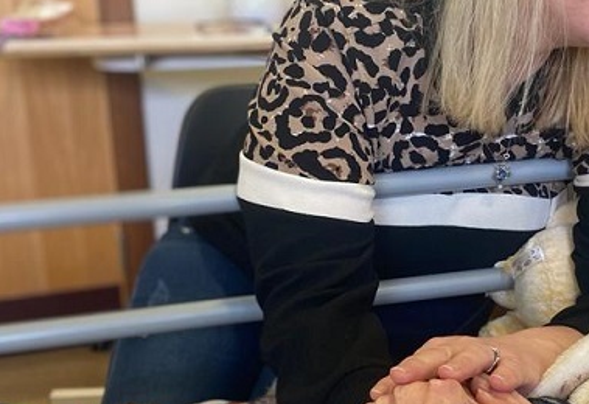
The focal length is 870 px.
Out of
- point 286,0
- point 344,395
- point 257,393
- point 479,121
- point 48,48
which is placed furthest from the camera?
point 286,0

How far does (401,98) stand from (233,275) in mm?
403

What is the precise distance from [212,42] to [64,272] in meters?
0.84

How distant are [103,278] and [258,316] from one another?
4.88 ft

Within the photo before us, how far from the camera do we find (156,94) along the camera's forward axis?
2.16 m

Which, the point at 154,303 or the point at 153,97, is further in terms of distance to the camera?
the point at 153,97

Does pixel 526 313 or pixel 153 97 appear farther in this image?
pixel 153 97

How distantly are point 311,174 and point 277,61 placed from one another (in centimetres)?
12

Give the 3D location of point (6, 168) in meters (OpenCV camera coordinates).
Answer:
(-0.69, -0.08, 2.13)

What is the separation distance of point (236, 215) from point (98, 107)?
1159mm

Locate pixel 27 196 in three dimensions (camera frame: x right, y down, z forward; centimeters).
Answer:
(-65, -2, 217)

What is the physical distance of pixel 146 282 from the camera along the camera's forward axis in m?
1.15

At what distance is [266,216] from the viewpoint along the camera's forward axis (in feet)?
2.55

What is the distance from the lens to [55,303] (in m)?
2.26

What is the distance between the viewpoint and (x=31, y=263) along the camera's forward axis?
7.30 feet

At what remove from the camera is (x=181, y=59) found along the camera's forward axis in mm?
1854

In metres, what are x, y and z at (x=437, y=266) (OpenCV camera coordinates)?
(0.15, 0.07, 0.93)

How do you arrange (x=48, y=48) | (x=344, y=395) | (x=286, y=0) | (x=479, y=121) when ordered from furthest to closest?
(x=286, y=0) → (x=48, y=48) → (x=479, y=121) → (x=344, y=395)

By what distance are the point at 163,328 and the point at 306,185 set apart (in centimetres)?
22

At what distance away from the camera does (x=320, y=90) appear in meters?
0.78

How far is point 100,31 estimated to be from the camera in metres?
1.90

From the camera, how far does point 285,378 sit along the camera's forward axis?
764 millimetres

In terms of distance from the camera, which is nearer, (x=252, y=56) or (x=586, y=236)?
(x=586, y=236)
